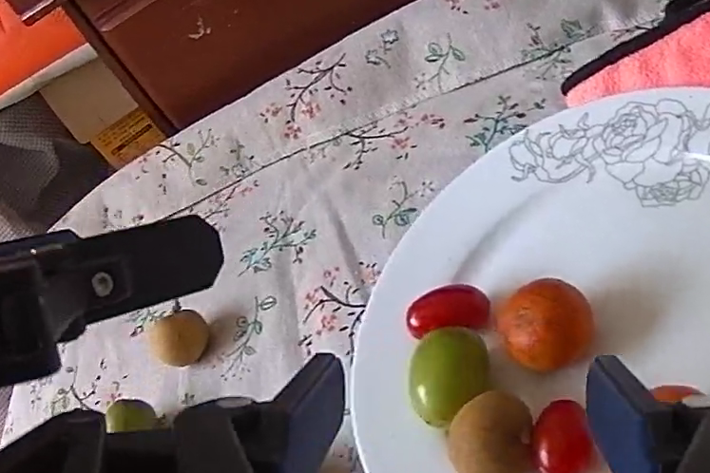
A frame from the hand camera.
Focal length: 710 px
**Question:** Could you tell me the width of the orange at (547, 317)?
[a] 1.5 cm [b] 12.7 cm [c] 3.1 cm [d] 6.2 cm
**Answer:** [c]

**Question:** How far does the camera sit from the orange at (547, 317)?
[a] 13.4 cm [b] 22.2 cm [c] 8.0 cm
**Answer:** [b]

